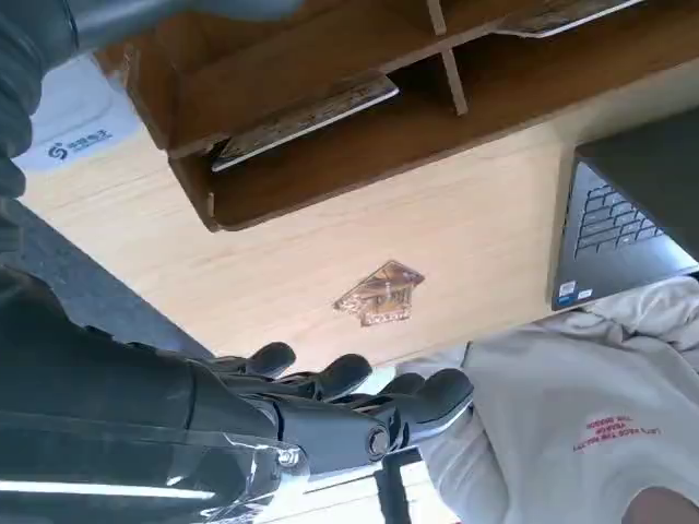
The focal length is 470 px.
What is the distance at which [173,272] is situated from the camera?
401mm

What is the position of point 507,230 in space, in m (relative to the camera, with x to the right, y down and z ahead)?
(0.147, -0.029, 0.443)

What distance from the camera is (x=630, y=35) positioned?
16.5 centimetres

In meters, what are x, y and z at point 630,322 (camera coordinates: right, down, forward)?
(0.491, 0.106, 0.825)

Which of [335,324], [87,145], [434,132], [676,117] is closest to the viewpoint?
[434,132]

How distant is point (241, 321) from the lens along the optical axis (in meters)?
0.480

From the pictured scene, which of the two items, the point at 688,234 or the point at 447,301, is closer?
the point at 688,234

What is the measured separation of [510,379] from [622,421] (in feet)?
0.582

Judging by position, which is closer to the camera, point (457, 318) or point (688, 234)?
point (688, 234)

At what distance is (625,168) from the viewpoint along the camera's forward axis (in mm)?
326

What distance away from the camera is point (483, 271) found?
490 mm

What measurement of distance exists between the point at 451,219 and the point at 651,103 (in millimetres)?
168

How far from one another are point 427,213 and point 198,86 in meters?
0.252

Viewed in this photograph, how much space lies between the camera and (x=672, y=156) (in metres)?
0.322

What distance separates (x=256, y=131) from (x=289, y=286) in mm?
306

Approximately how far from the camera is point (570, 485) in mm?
709

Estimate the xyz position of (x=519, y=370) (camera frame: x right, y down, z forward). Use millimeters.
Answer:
(299, 192, 833)

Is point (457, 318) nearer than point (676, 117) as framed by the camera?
No

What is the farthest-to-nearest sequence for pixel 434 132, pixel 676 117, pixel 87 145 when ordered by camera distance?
1. pixel 676 117
2. pixel 87 145
3. pixel 434 132

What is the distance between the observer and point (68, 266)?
4.831ft

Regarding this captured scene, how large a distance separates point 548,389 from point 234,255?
0.629m

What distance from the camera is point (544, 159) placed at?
0.375m

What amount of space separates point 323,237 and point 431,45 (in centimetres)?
26.4
